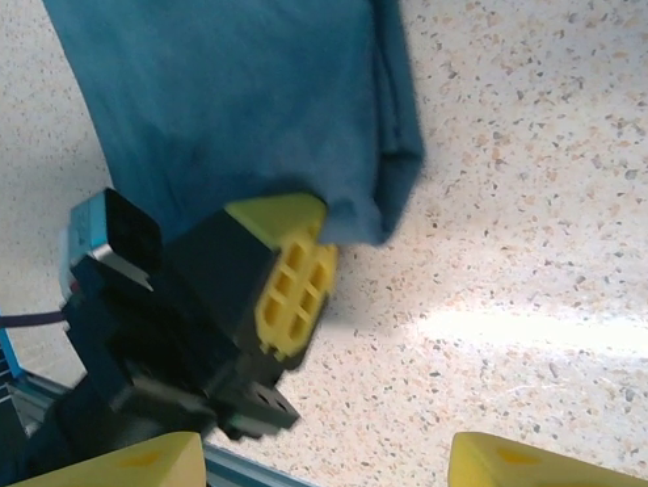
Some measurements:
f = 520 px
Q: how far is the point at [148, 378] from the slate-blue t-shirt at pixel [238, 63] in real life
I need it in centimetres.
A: about 14.9 centimetres
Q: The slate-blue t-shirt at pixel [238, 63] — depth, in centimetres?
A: about 24.0 centimetres
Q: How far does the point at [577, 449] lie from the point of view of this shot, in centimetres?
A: about 20.3 centimetres
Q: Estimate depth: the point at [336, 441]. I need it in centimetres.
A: about 29.7 centimetres
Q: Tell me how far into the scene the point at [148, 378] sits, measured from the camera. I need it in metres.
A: about 0.164 metres
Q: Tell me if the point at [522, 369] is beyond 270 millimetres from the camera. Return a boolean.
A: false
